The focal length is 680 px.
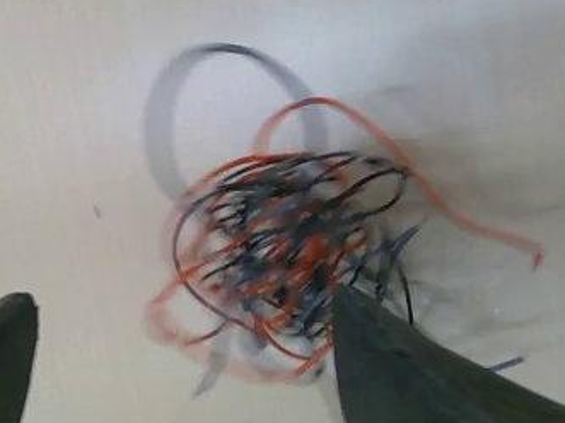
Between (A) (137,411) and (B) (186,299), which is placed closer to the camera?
(B) (186,299)

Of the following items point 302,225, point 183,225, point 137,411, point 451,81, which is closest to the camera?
point 451,81

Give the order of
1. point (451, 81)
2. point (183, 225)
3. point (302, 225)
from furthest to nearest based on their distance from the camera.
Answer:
point (183, 225) > point (302, 225) > point (451, 81)

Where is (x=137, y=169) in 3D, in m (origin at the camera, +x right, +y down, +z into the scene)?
(-0.063, -0.018, 0.287)

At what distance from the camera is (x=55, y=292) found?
1.065 feet

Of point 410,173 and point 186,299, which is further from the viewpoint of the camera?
point 186,299

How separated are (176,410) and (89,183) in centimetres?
11.2

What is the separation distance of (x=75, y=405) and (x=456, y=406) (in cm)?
29.4

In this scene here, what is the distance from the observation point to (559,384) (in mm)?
234

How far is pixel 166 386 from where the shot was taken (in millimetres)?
308

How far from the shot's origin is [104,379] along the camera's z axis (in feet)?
1.065

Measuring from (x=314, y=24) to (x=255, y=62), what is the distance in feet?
0.088

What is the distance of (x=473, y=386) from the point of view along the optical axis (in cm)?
9.1

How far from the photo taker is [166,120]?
275 millimetres

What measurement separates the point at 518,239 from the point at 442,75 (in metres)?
0.059

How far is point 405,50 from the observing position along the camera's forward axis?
0.230m

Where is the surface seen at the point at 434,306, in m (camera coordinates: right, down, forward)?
(0.053, 0.034, 0.246)

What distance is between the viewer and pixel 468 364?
102 millimetres

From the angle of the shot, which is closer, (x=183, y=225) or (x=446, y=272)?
(x=446, y=272)

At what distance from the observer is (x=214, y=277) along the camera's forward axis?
283 mm

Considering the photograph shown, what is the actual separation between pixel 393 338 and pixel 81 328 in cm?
24.5

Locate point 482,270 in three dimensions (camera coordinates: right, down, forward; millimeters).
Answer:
(67, 20, 236)
